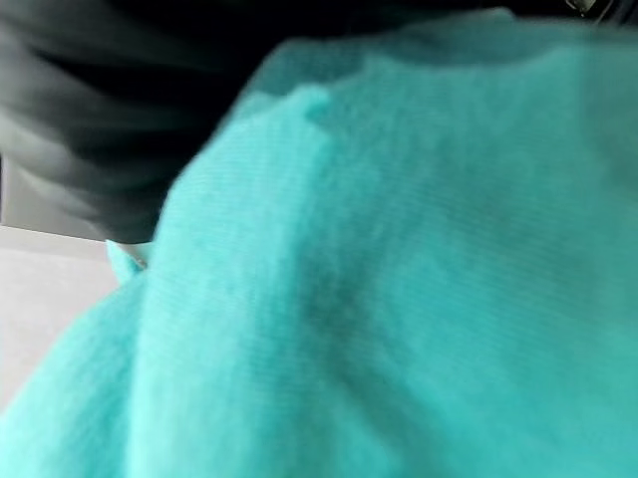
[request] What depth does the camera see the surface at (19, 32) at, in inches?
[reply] Roughly 1.6 inches.
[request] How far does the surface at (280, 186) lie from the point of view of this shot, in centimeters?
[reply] The surface at (280, 186) sits about 5.2 centimeters away.
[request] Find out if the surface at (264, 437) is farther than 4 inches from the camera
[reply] No
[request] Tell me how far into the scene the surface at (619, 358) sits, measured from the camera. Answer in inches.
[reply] Around 2.5 inches.
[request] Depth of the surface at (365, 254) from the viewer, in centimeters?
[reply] It's 4.8 centimeters away.
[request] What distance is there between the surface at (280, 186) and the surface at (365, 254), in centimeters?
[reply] roughly 1.8 centimeters
